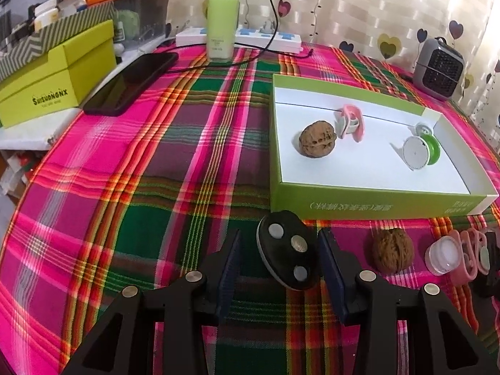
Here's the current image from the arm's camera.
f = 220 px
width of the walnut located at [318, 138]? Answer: 0.029 m
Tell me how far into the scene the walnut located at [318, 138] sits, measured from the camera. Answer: 0.164 m
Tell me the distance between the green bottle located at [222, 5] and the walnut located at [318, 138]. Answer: 0.248 m
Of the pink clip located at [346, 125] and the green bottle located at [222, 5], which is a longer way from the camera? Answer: the green bottle
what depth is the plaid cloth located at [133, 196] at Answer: 0.134 m
